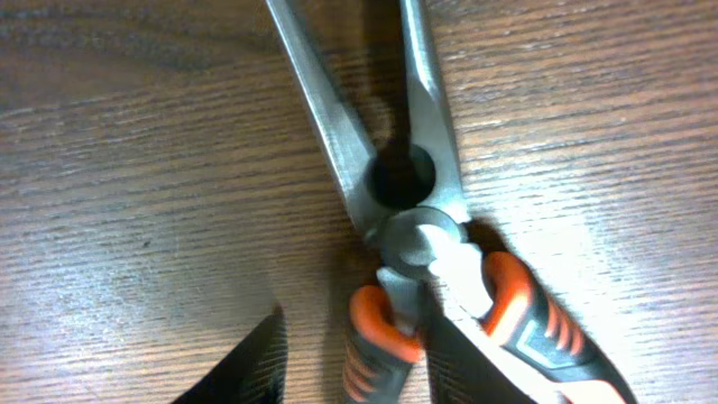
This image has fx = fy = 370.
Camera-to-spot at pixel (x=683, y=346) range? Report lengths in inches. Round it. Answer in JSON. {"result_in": 4}
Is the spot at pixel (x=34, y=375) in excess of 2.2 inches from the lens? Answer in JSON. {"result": true}
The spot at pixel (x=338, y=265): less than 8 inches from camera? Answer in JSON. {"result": true}
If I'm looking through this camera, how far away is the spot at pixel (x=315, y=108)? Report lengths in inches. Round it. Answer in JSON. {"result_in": 3}
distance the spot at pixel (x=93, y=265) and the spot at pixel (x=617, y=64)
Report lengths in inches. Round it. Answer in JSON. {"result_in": 5}
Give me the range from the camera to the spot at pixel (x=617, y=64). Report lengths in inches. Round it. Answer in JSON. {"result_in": 3}
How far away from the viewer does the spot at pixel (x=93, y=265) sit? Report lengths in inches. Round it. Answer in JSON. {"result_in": 4}
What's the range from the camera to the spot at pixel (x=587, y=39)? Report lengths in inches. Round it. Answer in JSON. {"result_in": 3}
